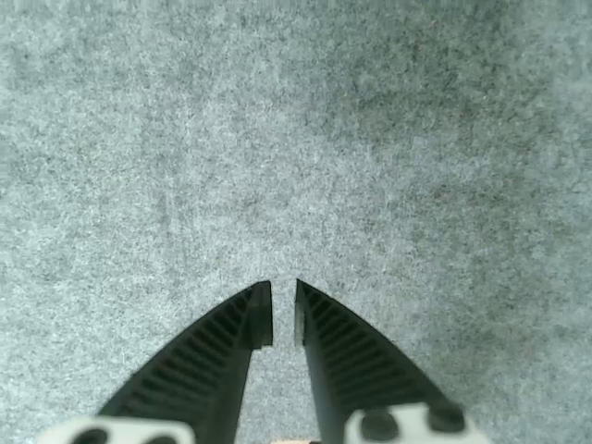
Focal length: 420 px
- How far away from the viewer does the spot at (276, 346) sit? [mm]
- 231 millimetres
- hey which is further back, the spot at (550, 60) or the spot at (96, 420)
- the spot at (550, 60)
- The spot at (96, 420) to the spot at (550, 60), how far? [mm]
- 211 millimetres
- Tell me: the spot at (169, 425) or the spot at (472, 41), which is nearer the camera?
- the spot at (169, 425)
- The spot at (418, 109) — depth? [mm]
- 188 millimetres
